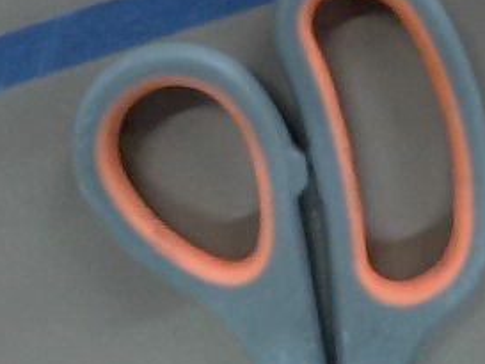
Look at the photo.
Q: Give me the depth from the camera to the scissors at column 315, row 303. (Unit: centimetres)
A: 16.5cm.
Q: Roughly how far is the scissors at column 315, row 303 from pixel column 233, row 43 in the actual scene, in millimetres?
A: 54mm.
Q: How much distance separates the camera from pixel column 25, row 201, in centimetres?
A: 17.1cm.
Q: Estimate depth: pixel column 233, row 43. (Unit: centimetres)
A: 16.2cm.
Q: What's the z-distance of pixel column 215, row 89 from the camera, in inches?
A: 6.3in.
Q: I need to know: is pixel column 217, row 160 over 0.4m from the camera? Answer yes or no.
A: No.
